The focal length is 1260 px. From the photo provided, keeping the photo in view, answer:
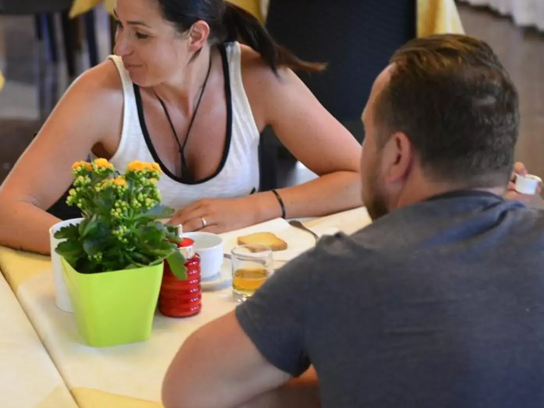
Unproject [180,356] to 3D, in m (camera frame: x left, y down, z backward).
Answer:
(0.11, 0.19, -1.55)

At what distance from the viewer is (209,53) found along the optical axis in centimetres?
248

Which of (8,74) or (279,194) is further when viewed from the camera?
(8,74)

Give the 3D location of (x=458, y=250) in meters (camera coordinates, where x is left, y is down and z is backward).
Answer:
(-0.21, 0.05, -1.42)

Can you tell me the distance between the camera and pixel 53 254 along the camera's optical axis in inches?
74.2

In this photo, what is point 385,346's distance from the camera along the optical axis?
4.59ft

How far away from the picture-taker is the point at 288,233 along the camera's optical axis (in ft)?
7.28

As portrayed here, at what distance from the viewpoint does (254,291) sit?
1.80 meters

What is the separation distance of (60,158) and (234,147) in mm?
353

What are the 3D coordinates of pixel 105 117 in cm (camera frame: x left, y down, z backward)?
(32, -16, -239)

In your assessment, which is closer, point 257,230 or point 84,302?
point 84,302

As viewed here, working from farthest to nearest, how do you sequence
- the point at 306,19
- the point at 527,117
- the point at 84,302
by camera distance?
1. the point at 527,117
2. the point at 306,19
3. the point at 84,302

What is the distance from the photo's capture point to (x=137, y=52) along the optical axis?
2.34 meters

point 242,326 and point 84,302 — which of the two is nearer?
point 242,326

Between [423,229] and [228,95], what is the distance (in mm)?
1108

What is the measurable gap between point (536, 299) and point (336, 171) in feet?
3.71

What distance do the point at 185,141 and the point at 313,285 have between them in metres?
1.12

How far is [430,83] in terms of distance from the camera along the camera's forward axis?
1.46m

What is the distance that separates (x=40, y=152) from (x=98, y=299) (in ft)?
2.17

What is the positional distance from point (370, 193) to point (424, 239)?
151 mm

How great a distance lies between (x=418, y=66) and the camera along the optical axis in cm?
148

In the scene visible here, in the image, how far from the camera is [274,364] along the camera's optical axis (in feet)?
4.88

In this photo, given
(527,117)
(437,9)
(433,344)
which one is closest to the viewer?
(433,344)
